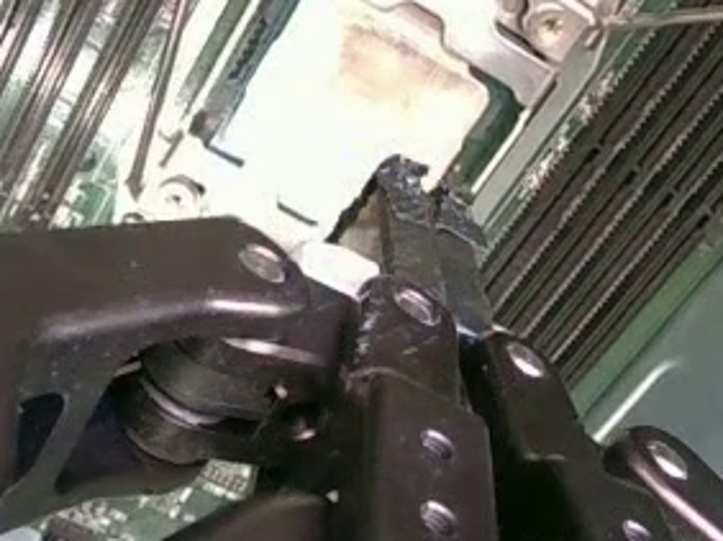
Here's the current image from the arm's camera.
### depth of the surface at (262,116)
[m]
0.204 meters.

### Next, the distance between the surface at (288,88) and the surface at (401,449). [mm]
125 millimeters.

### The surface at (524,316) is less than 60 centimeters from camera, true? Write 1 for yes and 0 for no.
1

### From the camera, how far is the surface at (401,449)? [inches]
3.5 inches.

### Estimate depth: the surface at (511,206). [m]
0.223 meters.

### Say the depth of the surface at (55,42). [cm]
20.0 centimeters.

